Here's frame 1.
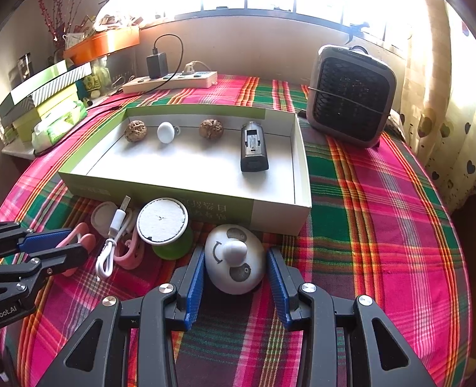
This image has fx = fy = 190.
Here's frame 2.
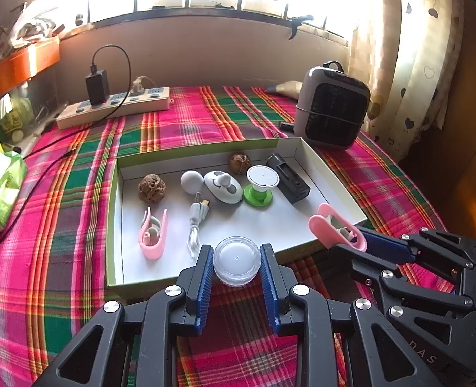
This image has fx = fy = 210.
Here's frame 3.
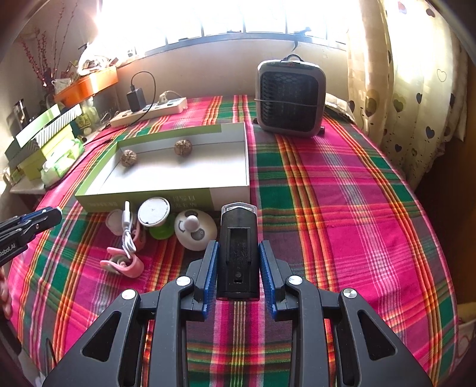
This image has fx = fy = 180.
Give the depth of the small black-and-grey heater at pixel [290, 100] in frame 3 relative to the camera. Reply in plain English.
Its depth is about 250 mm.
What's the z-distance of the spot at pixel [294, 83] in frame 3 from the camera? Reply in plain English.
It's 230 mm away.
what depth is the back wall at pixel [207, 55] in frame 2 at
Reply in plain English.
It's 474 mm away.
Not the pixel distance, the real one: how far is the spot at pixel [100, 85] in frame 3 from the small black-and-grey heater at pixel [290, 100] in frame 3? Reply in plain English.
Roughly 624 mm in a straight line.
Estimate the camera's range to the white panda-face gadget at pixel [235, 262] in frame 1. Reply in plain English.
Close to 102 mm.
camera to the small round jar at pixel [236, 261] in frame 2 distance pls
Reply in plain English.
It's roughly 109 mm from the lens.
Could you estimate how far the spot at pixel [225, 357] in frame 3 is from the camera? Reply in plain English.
About 99 mm.
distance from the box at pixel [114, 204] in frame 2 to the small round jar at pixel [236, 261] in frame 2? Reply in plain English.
About 137 mm.
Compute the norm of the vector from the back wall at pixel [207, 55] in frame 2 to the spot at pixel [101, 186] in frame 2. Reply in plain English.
~458 mm
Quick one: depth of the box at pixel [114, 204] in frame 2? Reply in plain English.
About 174 mm from the camera.
